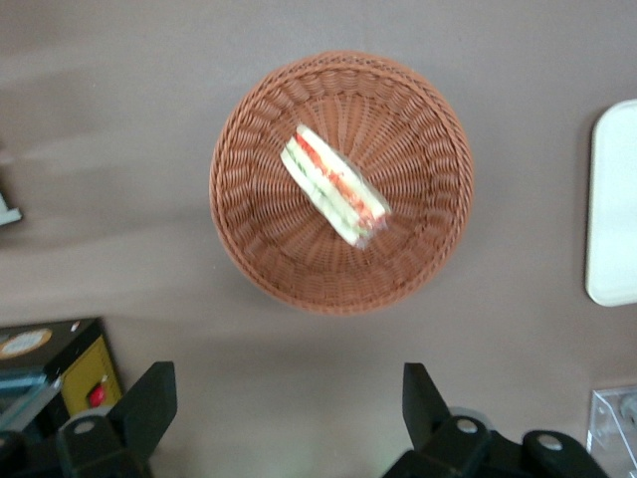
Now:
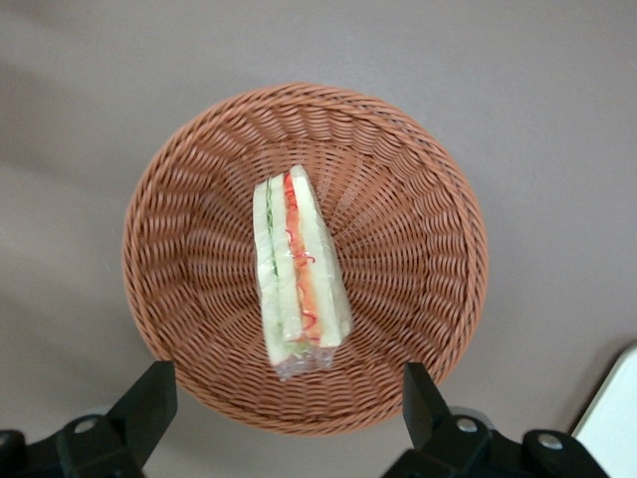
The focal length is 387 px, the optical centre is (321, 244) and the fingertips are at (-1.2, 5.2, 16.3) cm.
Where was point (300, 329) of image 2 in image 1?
[357, 215]
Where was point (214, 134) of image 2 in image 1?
[238, 135]
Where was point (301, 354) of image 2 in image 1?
[366, 230]
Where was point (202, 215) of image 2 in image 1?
[256, 195]
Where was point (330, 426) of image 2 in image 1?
[414, 284]
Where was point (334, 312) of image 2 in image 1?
[372, 194]
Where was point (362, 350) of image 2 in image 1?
[409, 226]
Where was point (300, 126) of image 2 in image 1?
[286, 100]
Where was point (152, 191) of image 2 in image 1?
[220, 193]
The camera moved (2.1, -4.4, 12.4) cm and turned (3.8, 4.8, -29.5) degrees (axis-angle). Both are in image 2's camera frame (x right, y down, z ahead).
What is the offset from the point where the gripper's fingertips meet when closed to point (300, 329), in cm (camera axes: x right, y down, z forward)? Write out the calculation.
Match in image 1: (357, 215)
Lens distortion: small
With the camera's turn undone = (357, 215) rotated by (-3.8, -4.8, 29.5) degrees = (329, 253)
Parallax in y = 253 - 329 = -76 px
Pixels from centre = 253 - 244 = 9 px
Depth = (focal length · move down - pixels from centre · move ahead) / parallax = (387 · (-4.4) - 9 · 12.4) / (-76) = (-1702.8 - 111.6) / (-76) = -1814.4 / (-76) = 23.9 cm
Right of the camera = (x - centre x) · depth / focal length = (300 - 321) · 23.9 / 387 = -1.3 cm
Down from the camera = (y - centre y) · depth / focal length = (329 - 244) · 23.9 / 387 = 5.2 cm
From the fingertips = (right, down, depth) - fingertips = (-1.3, 5.2, 23.9) - (-1.2, 5.2, 16.3) = (-0.1, 0.0, 7.6) cm
Between the fingers? no
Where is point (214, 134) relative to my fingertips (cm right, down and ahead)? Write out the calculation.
Match in image 1: (238, 135)
Lens distortion: small
With the camera's turn undone = (238, 135) rotated by (-3.8, -4.8, 29.5) degrees = (265, 125)
Parallax in x = 265 - 214 = 51 px
Pixels from centre = 265 - 321 = -56 px
Depth = (focal length · move right - pixels from centre · move ahead) / parallax = (387 · 2.1 - (-56) · 12.4) / 51 = (812.7 - (-694.4)) / 51 = 1507.1 / 51 = 29.6 cm
Right of the camera = (x - centre x) · depth / focal length = (214 - 321) · 29.6 / 387 = -8.2 cm
Down from the camera = (y - centre y) · depth / focal length = (134 - 244) · 29.6 / 387 = -8.4 cm
From the fingertips = (right, down, depth) - fingertips = (-8.2, -8.4, 29.6) - (-1.2, 5.2, 16.3) = (-7.0, -13.6, 13.3) cm
Between the fingers? no
